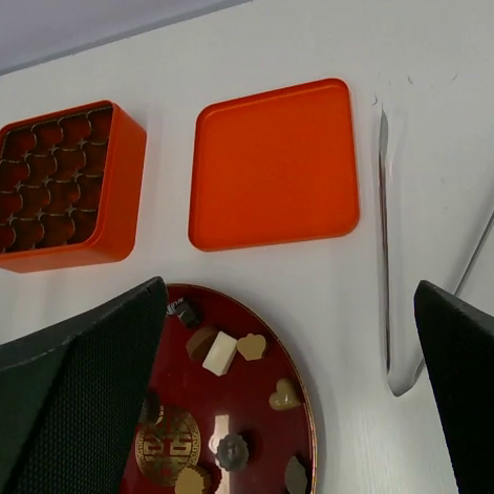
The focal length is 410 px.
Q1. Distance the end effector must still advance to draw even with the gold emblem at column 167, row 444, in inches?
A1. Approx. 0.7 inches.

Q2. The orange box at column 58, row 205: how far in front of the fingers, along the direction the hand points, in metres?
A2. 0.251 metres.

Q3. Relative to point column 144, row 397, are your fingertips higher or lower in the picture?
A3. Higher.

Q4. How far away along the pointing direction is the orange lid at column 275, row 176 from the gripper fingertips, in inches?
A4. About 10.2 inches.

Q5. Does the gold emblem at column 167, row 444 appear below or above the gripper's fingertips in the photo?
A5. Below.

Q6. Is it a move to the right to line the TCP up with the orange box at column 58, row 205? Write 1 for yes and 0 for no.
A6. 0

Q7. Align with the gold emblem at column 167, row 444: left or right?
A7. Left!

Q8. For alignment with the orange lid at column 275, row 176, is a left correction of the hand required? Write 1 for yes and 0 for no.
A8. 1

